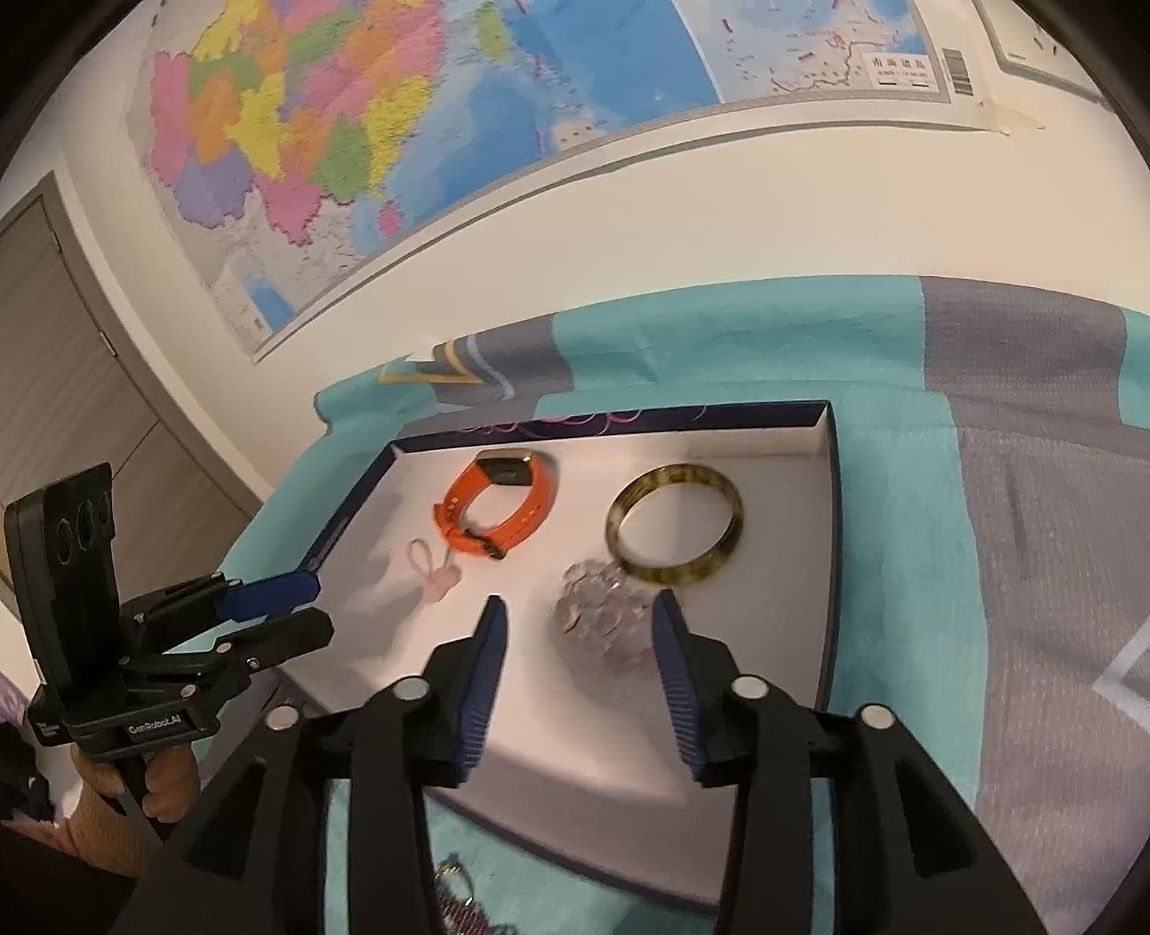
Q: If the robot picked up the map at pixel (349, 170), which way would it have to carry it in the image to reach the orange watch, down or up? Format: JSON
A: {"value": "down"}
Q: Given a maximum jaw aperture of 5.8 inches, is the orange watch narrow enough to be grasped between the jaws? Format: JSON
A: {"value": true}
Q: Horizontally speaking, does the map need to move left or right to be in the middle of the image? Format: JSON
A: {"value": "right"}
